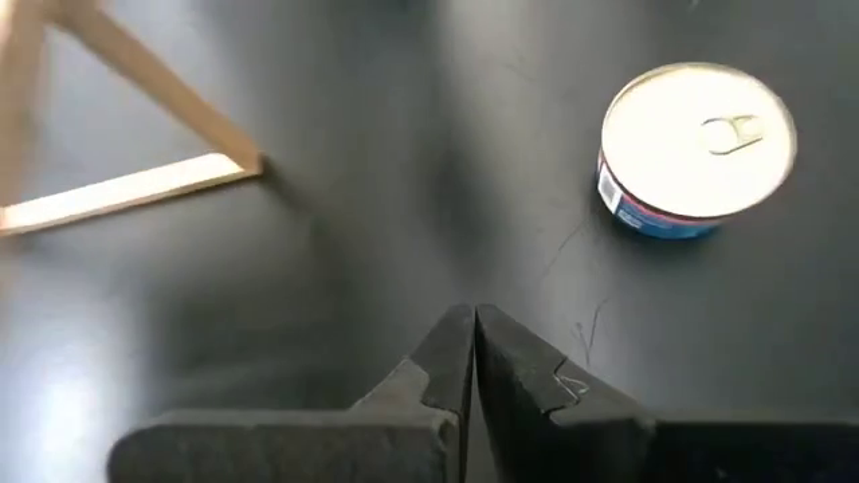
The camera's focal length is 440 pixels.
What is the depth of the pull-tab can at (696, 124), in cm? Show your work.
Physical span ~ 8.9 cm
Endpoints: (696, 63), (696, 236)
Span in the image = 236 - 63 = 173 px
Distance from the camera = focal length * physical span / span in the image = 440 * 8.9 / 173 = 22.6 cm
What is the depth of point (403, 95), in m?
0.30
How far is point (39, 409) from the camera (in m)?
0.28
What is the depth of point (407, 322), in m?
0.25
